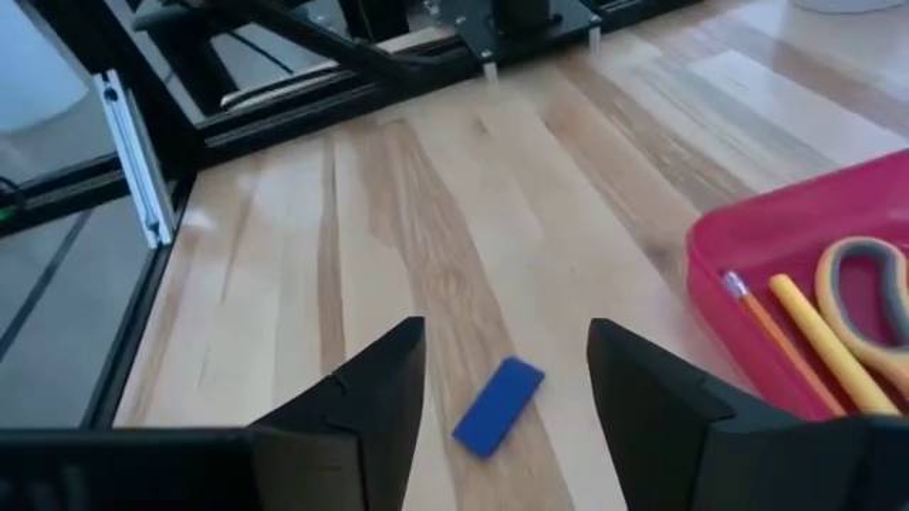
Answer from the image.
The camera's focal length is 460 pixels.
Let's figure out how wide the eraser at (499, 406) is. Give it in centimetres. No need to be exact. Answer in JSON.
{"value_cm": 2}
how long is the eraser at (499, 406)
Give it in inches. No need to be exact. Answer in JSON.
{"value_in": 2}
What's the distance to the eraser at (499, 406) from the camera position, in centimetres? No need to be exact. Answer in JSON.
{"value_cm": 22}
